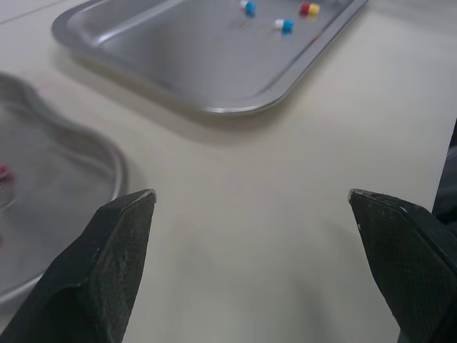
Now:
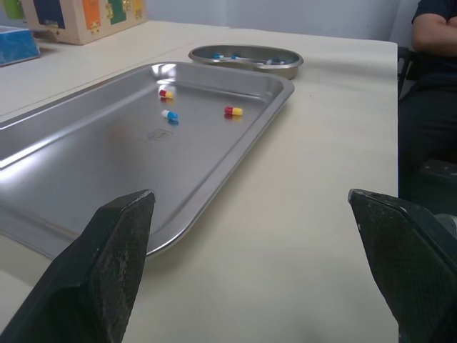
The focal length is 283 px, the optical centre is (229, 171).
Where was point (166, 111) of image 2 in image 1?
[245, 2]
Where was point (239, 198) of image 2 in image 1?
[310, 89]
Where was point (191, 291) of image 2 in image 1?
[270, 148]
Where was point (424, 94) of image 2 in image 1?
out of view
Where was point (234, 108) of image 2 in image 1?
[311, 6]
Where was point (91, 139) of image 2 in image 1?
[176, 22]
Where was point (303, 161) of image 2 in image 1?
[373, 65]
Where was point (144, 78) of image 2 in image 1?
out of view
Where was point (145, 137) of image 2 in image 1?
[224, 26]
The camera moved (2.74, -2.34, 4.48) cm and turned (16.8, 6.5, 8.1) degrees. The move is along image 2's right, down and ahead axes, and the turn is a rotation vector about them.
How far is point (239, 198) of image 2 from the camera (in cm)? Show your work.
Same point in image 1: (310, 89)
Lens distortion: small
With the camera's turn undone = (310, 89) rotated by (-16.8, -6.5, -8.1) degrees = (268, 167)
Parallax in y = 167 - 198 = -31 px
Pixels from centre = 167 - 171 = -4 px
Depth = (focal length · move down - pixels from centre · move ahead) / parallax = (283 · (-2.34) - (-4) · 4.48) / (-31) = (-662.22 - (-17.92)) / (-31) = -644.3 / (-31) = 20.8 cm
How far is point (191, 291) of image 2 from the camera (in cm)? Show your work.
Same point in image 1: (270, 148)
Lens distortion: small
With the camera's turn undone = (270, 148) rotated by (-16.8, -6.5, -8.1) degrees = (240, 228)
Parallax in y = 228 - 291 = -63 px
Pixels from centre = 228 - 171 = 57 px
Depth = (focal length · move down - pixels from centre · move ahead) / parallax = (283 · (-2.34) - 57 · 4.48) / (-63) = (-662.22 - 255.36) / (-63) = -917.58 / (-63) = 14.6 cm
